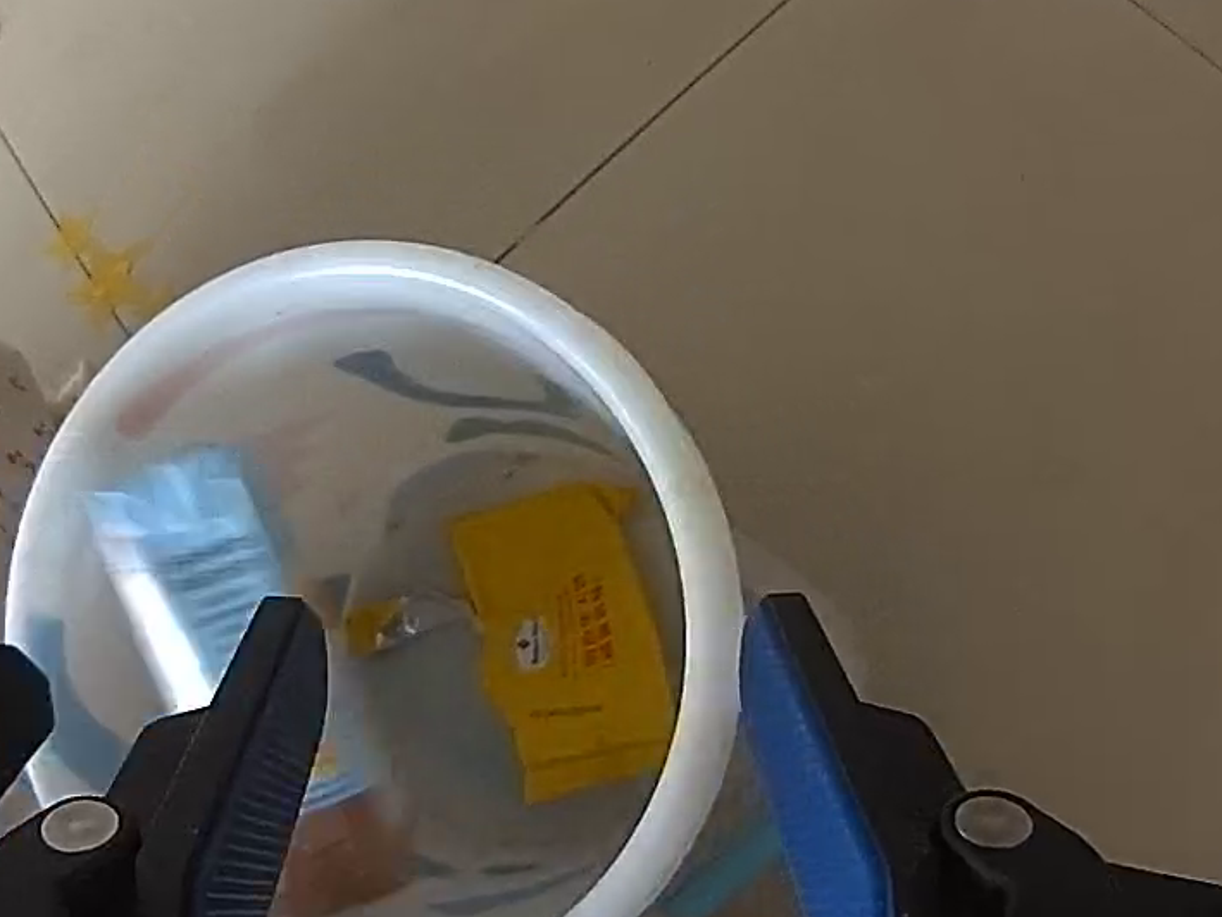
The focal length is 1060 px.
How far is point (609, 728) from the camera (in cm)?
34.3
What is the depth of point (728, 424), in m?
0.532
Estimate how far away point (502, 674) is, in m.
0.360
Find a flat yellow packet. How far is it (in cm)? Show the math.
Pixel: (574, 642)
Edges: (479, 660), (656, 617)
Apparent span = √((656 - 479)² + (660 - 617)²) = 182 px
Physical span ≈ 6.5 cm
Depth = focal length × physical span / apparent span = 1060 × 6.5 / 182 = 37.9 cm
